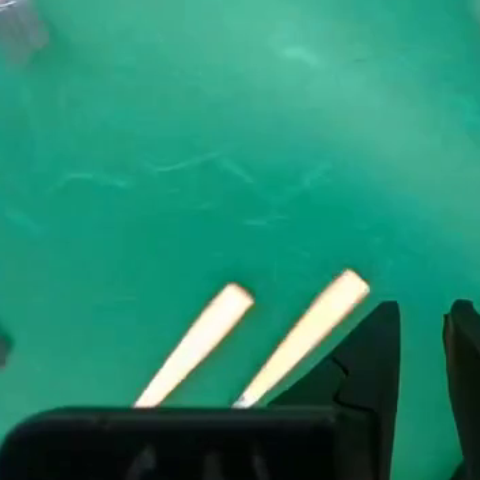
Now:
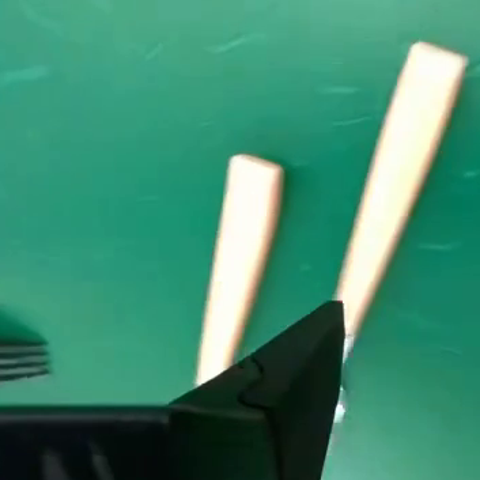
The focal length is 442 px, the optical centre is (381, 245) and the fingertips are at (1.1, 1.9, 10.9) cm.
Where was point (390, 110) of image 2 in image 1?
[321, 298]
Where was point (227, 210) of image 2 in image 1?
[209, 313]
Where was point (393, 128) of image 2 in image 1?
[319, 308]
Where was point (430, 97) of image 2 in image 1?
[343, 299]
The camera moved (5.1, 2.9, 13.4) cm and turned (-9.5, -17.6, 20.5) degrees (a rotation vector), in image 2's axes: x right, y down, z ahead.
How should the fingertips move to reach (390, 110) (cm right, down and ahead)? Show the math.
Same point in image 1: (321, 298)
Lens distortion: small
With the camera's turn undone = (321, 298) rotated by (9.5, 17.6, -20.5) degrees = (465, 219)
Parallax in y = 219 − 110 = 109 px
Pixels from centre = 219 − 245 = -26 px
Depth = (focal length × move down − pixels from centre × move ahead) / parallax = (442 × 2.9 − (-26) × 13.4) / 109 = (1281.8 − (-348.4)) / 109 = 1630.2 / 109 = 15.0 cm
Right of the camera = (x − centre x) × depth / focal length = (390 − 381) × 15.0 / 442 = 0.3 cm
Down from the camera = (y − centre y) × depth / focal length = (110 − 245) × 15.0 / 442 = -4.6 cm
Offset = (right, down, depth) − fingertips = (0.3, -4.6, 15.0) − (1.1, 1.9, 10.9) = (-0.8, -6.5, 4.1) cm
Between the fingers? no
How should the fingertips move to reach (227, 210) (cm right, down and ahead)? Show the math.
Same point in image 1: (209, 313)
Lens distortion: small
With the camera's turn undone = (209, 313) rotated by (9.5, 17.6, -20.5) degrees = (371, 267)
Parallax in x = 371 − 227 = 144 px
Pixels from centre = 371 − 381 = -10 px
Depth = (focal length × move right − pixels from centre × move ahead) / parallax = (442 × 5.1 − (-10) × 13.4) / 144 = (2254.2 − (-134)) / 144 = 2388.2 / 144 = 16.6 cm
Right of the camera = (x − centre x) × depth / focal length = (227 − 381) × 16.6 / 442 = -5.8 cm
Down from the camera = (y − centre y) × depth / focal length = (210 − 245) × 16.6 / 442 = -1.3 cm
Offset = (right, down, depth) − fingertips = (-5.8, -1.3, 16.6) − (1.1, 1.9, 10.9) = (-6.9, -3.2, 5.7) cm
Between the fingers? no
